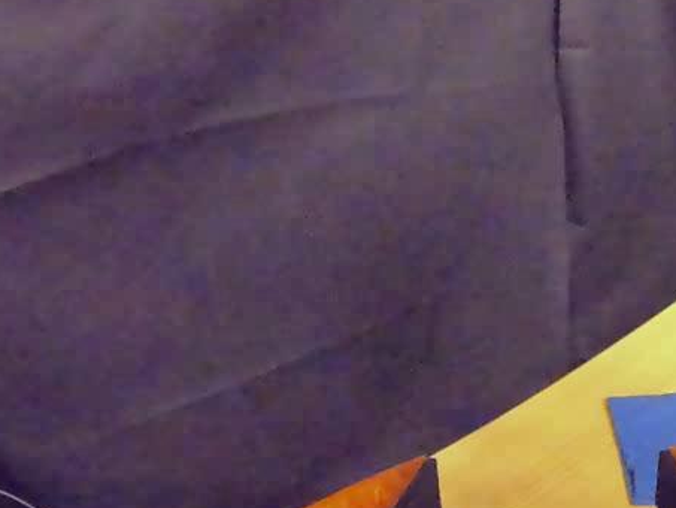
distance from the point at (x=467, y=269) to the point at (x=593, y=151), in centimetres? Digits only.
28.9
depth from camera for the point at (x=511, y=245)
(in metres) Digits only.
0.696
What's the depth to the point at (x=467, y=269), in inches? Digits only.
27.3
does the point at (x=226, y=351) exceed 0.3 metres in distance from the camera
yep
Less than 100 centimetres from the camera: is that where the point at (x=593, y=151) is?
yep
